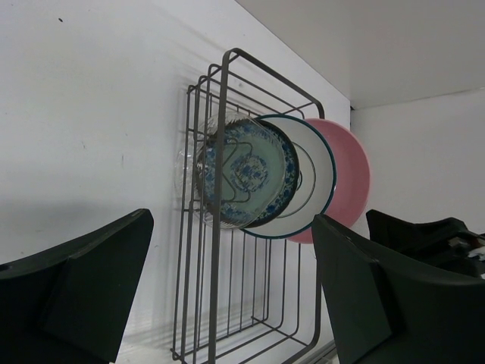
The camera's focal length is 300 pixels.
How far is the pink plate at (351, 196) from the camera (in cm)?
45.1
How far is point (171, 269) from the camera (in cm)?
40.3
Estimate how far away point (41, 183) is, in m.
0.289
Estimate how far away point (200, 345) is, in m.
0.435
